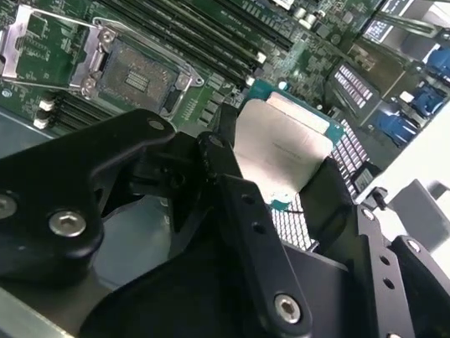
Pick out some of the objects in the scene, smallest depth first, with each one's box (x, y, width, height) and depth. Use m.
- blue plastic connector: [410, 83, 37, 35]; 0.183 m
- blue plastic connector: [374, 112, 44, 35]; 0.187 m
- metal CPU socket: [97, 39, 81, 73]; 0.294 m

